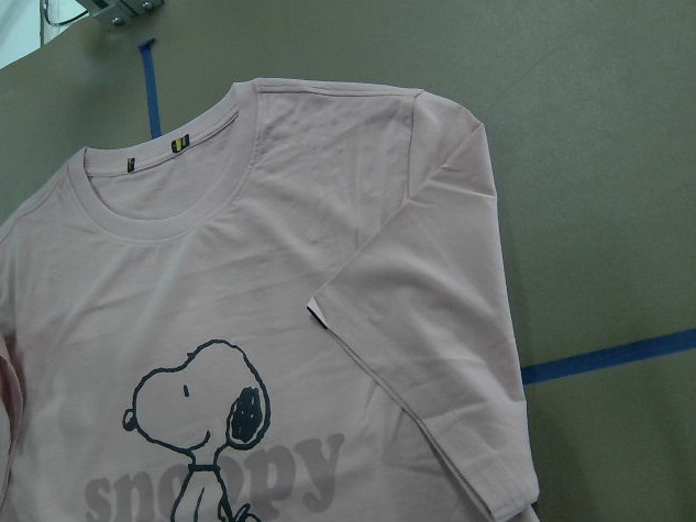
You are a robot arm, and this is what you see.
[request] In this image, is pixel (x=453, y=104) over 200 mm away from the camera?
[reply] yep
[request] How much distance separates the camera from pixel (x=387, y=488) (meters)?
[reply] 0.307 m
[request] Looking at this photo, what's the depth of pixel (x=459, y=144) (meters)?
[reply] 0.335 m
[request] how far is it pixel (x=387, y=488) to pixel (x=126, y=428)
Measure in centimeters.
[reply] 20.0 cm
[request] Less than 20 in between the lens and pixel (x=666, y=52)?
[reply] yep
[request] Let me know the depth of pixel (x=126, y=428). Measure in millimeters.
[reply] 376 mm
